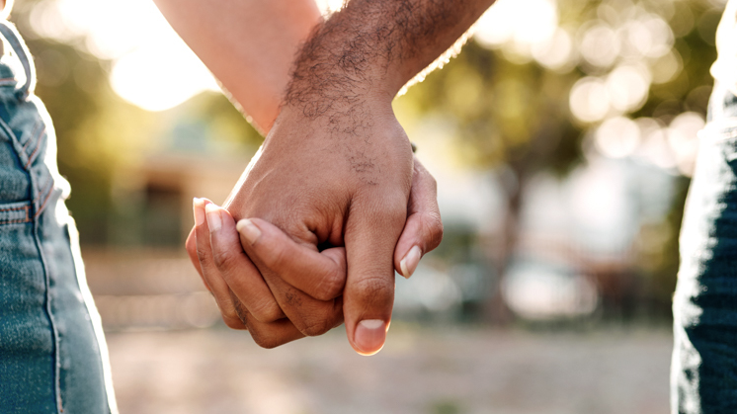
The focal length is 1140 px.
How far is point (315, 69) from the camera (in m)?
0.737
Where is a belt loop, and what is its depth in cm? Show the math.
Position in the image: (19, 52)
Opposite edges: (0, 19), (33, 90)
Size in pixels = √((33 - 0)² + (90 - 19)²) = 78 px
Real size ≈ 5.0 cm
Distance from the camera = focal length · real size / size in pixels = 1140 · 5.0 / 78 = 73.1 cm
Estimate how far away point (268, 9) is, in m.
0.791
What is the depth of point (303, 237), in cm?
69.8
